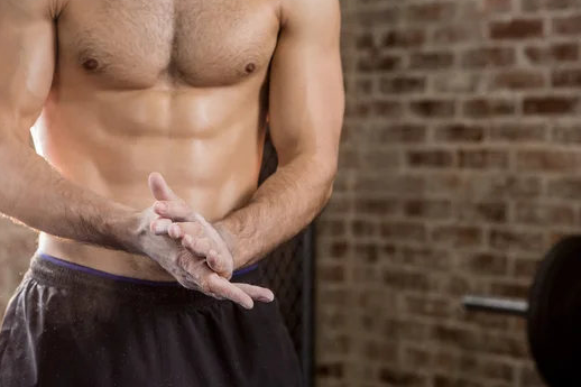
Can u tell how long the shorts waistband at column 123, row 284 is
In centimetres, please.
34 centimetres.

